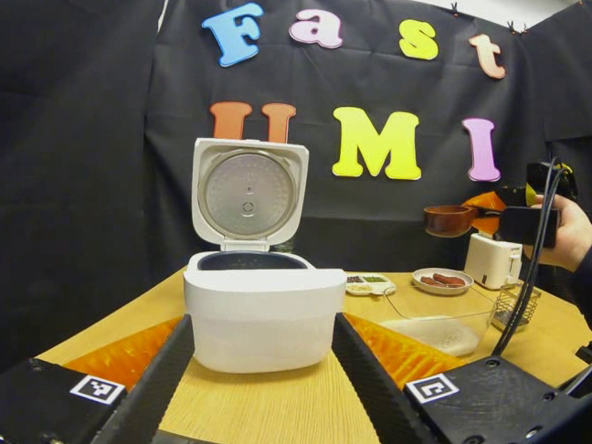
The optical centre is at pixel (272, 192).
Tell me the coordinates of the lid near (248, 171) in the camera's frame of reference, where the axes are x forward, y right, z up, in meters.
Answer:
0.549, -0.046, 0.046
